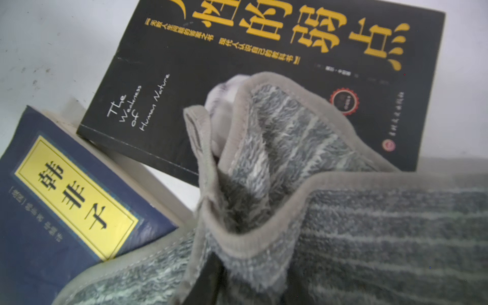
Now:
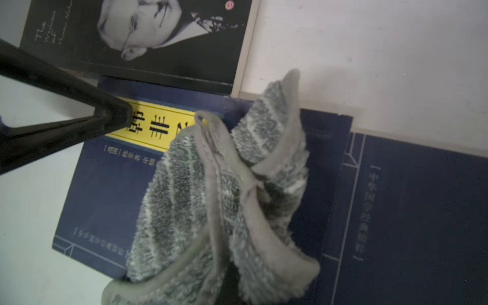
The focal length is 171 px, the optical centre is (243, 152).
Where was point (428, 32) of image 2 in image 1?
out of view
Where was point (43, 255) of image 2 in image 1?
out of view
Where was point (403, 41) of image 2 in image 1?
out of view
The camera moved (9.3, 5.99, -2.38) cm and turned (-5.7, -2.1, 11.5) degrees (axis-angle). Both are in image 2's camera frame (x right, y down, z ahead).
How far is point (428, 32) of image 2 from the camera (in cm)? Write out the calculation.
Match in image 1: out of view, so can't triangulate
Depth by eye ≈ 10.4 cm
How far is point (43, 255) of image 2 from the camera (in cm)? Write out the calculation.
Match in image 1: out of view, so can't triangulate
Depth by eye ≈ 13.4 cm
